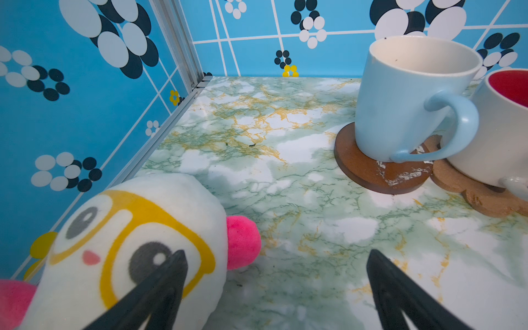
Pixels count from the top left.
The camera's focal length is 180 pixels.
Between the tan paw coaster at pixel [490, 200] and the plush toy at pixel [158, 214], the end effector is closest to the plush toy.
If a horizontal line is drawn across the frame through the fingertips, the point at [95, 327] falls below it.
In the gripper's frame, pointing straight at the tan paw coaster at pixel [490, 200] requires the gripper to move down.
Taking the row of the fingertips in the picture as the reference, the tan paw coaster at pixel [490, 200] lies above it.
